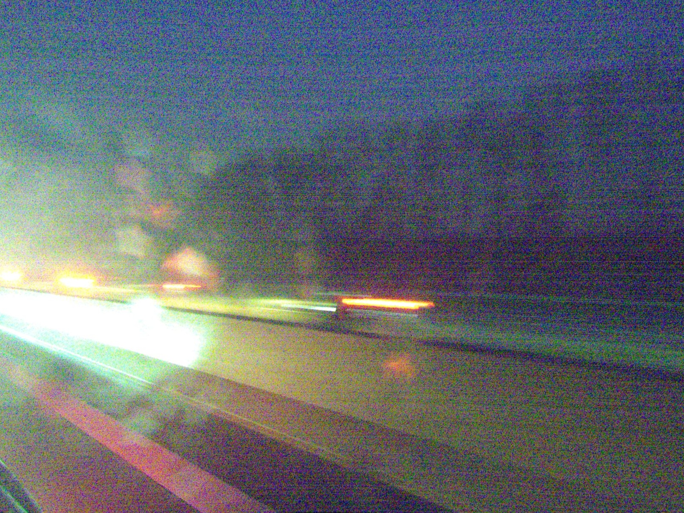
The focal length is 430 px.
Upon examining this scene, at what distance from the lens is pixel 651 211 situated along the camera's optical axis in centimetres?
3097

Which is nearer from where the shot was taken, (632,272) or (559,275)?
(632,272)

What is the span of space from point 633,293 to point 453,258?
569 inches

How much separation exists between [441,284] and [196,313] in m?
21.9

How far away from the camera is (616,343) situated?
39.0 feet

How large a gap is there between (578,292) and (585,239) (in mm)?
6418

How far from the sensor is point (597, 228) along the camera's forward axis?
109ft

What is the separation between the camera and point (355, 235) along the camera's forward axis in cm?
4849

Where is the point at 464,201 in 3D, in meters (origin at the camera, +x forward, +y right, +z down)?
(42.09, 11.99, -5.28)

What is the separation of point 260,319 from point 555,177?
31.6 m

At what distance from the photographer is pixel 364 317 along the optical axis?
13977 mm

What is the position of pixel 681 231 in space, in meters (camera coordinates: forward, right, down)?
(30.28, 23.62, -1.65)

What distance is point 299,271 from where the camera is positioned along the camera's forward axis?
4729 cm

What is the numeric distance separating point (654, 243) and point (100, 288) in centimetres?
4031

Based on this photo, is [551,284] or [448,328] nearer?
[448,328]

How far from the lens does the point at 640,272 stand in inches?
1093

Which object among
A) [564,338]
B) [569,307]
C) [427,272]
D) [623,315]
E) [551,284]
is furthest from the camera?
[427,272]

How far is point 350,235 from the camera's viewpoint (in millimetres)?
48448

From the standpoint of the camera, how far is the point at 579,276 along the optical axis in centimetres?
2955

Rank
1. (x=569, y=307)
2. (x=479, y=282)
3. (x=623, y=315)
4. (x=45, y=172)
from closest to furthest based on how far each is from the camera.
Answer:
(x=45, y=172), (x=623, y=315), (x=569, y=307), (x=479, y=282)

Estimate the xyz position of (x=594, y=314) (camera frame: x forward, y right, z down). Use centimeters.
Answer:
(2567, 1492, 336)

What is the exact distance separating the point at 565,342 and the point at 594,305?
1649cm

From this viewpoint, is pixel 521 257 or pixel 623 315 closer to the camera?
pixel 623 315
